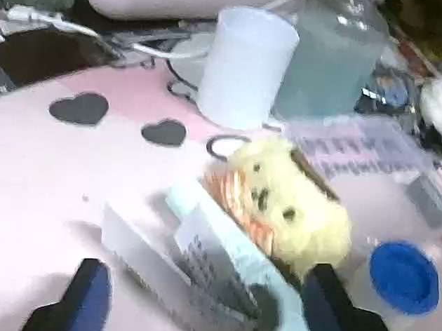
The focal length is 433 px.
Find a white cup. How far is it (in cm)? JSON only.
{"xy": [249, 74], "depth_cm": 19.3}
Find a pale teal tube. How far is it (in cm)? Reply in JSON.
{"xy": [281, 314], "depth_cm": 13.5}
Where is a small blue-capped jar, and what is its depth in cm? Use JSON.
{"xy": [404, 279], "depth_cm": 12.7}
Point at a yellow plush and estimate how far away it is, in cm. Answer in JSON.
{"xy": [289, 206], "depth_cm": 14.9}
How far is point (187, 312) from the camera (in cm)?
12.9
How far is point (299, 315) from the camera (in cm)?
13.6
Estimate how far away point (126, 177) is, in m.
0.176
